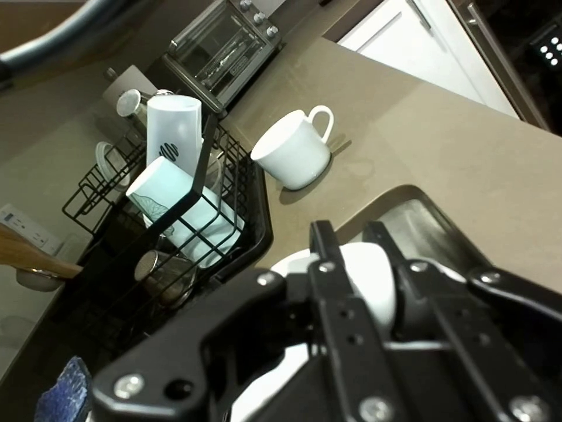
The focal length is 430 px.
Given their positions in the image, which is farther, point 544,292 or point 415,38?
point 415,38

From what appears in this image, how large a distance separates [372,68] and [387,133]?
273mm

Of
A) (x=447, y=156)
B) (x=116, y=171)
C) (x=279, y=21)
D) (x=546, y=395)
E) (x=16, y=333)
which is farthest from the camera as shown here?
(x=279, y=21)

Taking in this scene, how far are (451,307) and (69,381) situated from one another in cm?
46.4

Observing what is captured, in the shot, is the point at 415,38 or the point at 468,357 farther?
the point at 415,38

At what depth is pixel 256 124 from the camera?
109.3 centimetres

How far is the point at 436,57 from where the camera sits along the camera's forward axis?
4.312 feet

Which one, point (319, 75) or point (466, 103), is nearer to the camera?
point (466, 103)

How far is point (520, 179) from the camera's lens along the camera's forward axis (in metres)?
0.314

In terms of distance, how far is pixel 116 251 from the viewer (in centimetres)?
63.9

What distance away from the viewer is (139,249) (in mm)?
508

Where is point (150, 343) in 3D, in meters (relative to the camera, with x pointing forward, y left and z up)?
(0.095, 0.029, -0.029)

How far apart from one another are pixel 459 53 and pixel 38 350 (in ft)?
4.312

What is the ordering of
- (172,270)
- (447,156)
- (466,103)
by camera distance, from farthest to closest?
(172,270), (466,103), (447,156)

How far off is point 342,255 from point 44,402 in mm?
470

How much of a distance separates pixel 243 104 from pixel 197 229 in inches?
40.87

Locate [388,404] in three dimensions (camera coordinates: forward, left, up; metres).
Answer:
(0.071, -0.018, -0.032)

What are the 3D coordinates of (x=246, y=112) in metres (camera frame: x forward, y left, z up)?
(1.302, 0.104, 0.298)

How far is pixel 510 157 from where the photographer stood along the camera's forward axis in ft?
1.105

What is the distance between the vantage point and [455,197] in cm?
35.1

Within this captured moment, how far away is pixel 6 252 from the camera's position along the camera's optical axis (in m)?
0.489

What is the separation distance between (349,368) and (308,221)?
1.363ft

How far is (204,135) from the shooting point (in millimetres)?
634
